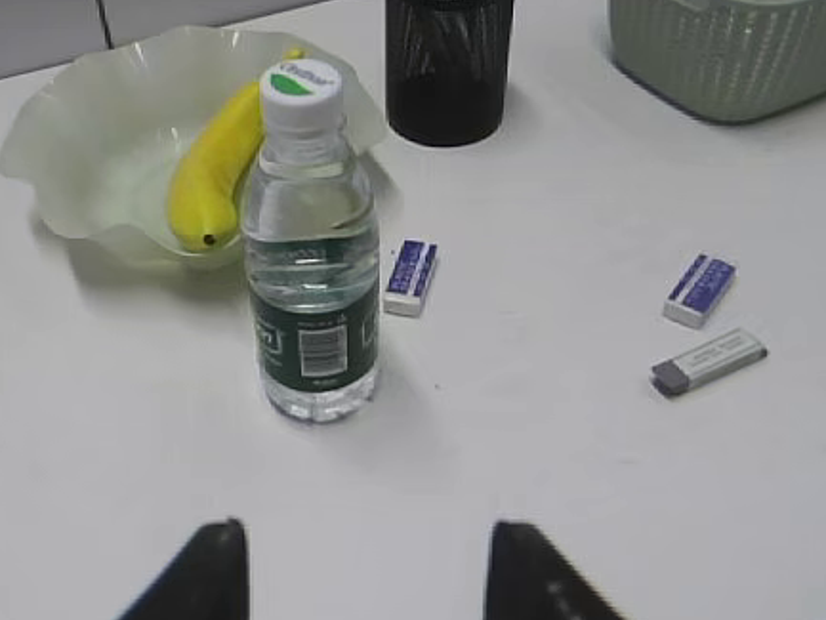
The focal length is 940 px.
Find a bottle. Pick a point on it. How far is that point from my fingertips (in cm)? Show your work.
Where the fingertips would meet: pixel (362, 582), depth ~ 12.0 cm
Bottle: pixel (308, 201), depth ~ 35.5 cm
Forward = object depth - fingertip depth = 35.5 - 12.0 = 23.5 cm
Right of the fingertips ~ -1.6 cm
Down from the fingertips ~ -8.2 cm
Straight-line distance = sqrt(forward**2 + right**2 + down**2) = sqrt(23.5**2 + (-1.6)**2 + (-8.2)**2) = 24.9 cm
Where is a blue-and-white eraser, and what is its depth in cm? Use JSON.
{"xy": [706, 281], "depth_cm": 48.8}
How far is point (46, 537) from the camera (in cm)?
40.8
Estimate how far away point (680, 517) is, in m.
0.404
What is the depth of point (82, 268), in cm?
53.1
